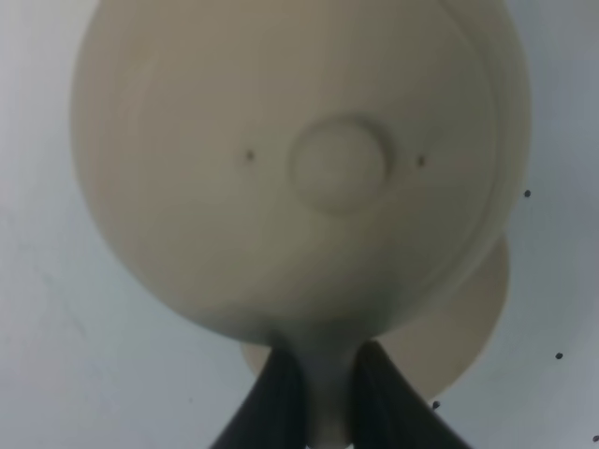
the surface at (172, 413) observed depth:
0.220 metres
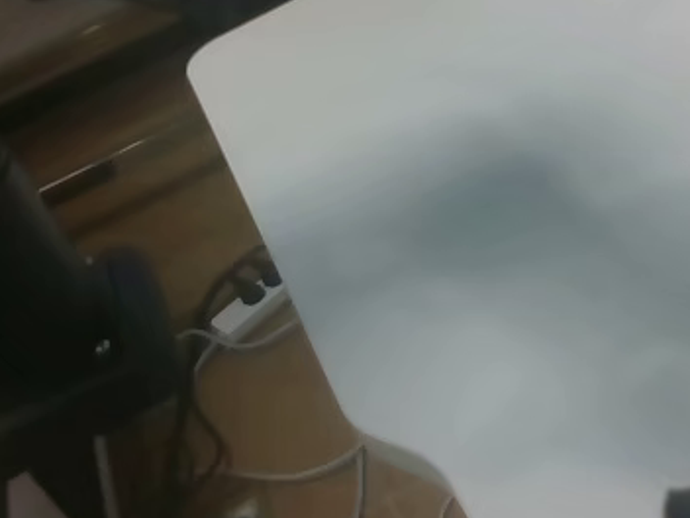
the surface at (669, 242) observed depth:
0.512 metres
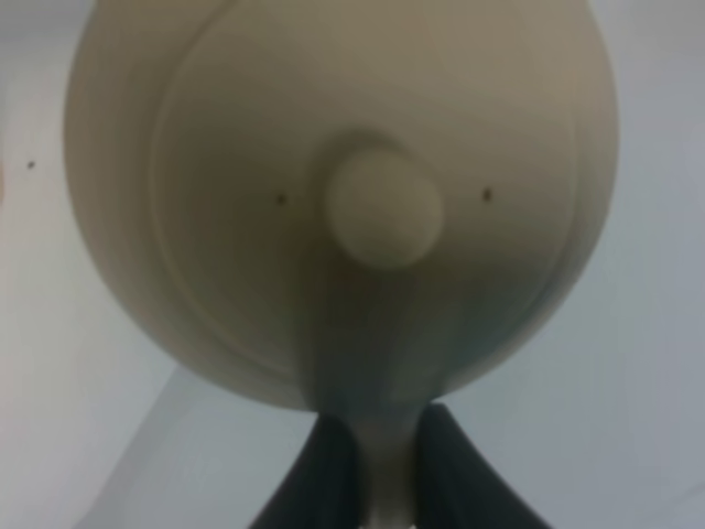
the surface at (575, 381) observed depth:
0.310 metres
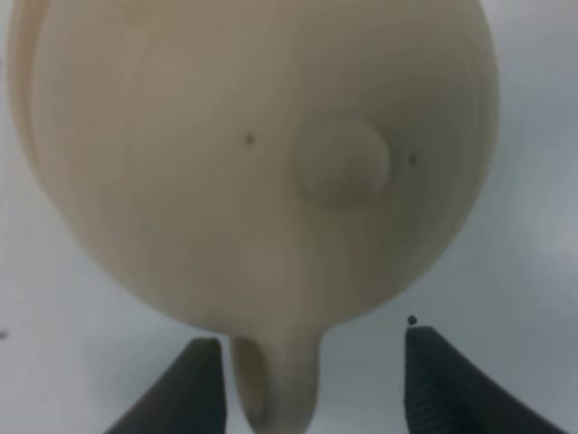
the surface at (564, 92) observed depth:
0.172 metres
